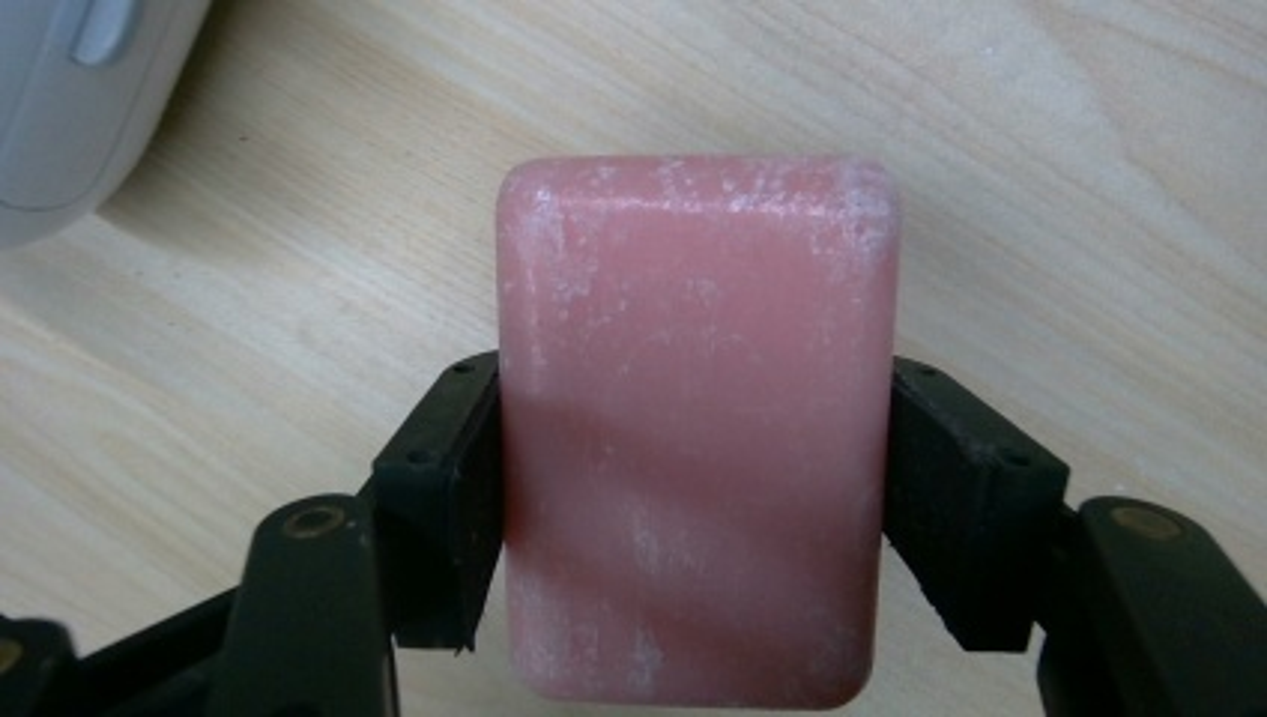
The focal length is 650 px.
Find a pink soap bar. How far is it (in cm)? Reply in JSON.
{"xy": [697, 270], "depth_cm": 7.6}
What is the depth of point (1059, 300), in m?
0.137
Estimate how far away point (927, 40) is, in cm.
13.4
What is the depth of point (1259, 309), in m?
0.132
